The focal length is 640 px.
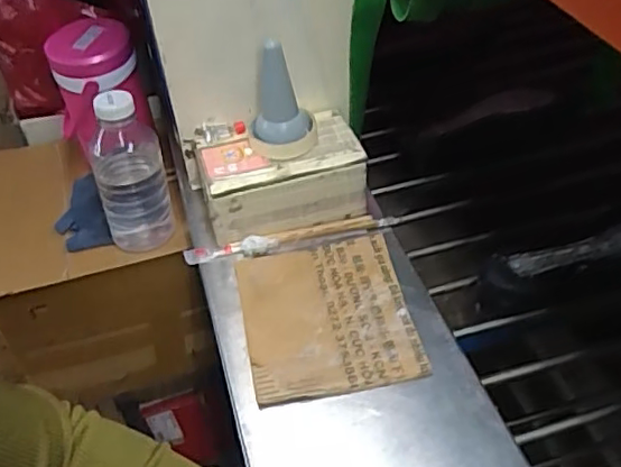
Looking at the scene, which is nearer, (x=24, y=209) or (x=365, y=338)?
(x=365, y=338)

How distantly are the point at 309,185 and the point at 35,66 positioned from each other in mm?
573

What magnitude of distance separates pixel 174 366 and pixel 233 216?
17.47 inches

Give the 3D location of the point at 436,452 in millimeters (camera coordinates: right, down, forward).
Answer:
(113, 197, 601)

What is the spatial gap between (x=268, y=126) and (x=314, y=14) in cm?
14.4

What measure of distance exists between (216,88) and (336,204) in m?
0.214

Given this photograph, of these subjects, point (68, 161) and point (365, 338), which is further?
point (68, 161)

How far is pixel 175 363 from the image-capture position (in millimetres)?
1100

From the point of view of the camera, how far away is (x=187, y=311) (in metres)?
1.018

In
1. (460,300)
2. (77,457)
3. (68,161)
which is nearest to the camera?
(77,457)

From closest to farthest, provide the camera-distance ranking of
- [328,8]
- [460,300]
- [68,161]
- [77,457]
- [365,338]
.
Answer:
[77,457] < [365,338] < [328,8] < [460,300] < [68,161]

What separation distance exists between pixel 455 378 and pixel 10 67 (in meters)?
0.901

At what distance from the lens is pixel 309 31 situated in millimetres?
767

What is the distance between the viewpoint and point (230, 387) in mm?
658

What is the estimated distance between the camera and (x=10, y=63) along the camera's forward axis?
1.067 metres

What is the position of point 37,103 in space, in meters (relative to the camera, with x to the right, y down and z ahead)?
(-0.483, -0.229, 1.108)

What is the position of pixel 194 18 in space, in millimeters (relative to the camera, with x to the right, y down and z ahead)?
(-140, -259, 755)

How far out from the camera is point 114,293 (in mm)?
938

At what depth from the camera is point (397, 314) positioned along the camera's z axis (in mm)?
700

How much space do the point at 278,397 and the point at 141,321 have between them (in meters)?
0.425

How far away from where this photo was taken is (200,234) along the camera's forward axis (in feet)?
3.050

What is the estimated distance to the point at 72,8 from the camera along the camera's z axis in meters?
0.954

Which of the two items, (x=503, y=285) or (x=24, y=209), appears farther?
(x=24, y=209)
